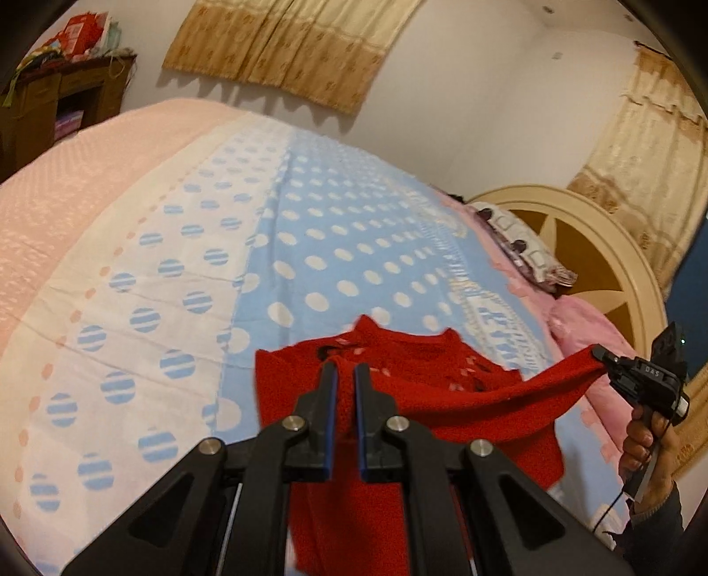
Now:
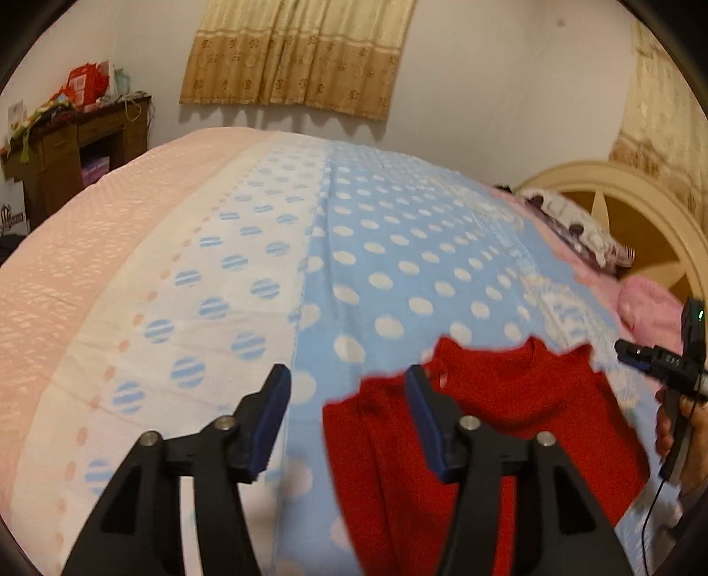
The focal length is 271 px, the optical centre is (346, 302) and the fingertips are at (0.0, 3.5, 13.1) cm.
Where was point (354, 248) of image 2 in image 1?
[297, 231]
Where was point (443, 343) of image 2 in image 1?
[363, 321]
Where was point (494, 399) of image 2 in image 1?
[404, 374]
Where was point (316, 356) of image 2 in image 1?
[252, 316]
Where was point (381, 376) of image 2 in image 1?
[305, 340]
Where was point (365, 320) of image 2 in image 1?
[297, 293]
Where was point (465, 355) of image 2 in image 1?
[382, 334]
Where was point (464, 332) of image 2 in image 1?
[384, 316]
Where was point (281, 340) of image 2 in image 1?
[225, 301]
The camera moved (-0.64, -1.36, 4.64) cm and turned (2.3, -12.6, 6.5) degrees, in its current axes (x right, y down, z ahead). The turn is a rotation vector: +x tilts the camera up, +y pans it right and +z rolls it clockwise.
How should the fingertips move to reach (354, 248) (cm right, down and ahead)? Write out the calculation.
Match in image 1: (297, 231)
Lens distortion: small
With the camera's turn undone = (297, 231) rotated by (-2.3, 12.6, -6.5) degrees = (350, 246)
Disparity in x = 350 - 354 = -4 px, too small to triangulate
Estimated depth ~ 36.4 cm
Right of the camera ~ 1.2 cm
Down from the camera ~ -7.4 cm
Offset = (right, down, depth) - fingertips = (1.2, -7.4, 36.4) - (0.0, 3.5, 13.1) = (1.2, -10.9, 23.3) cm
If I closed now, would that point be between the fingertips? no
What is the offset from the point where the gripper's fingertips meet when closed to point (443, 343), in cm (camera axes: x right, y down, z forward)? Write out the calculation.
Match in image 1: (363, 321)
Lens distortion: too large to triangulate
Estimated depth ~ 25.3 cm
Right of the camera ~ 9.6 cm
Down from the camera ~ 4.0 cm
Offset = (right, down, depth) - fingertips = (9.6, 4.0, 25.3) - (0.0, 3.5, 13.1) = (9.6, 0.5, 12.2) cm
If I closed now, would that point be between the fingertips? no
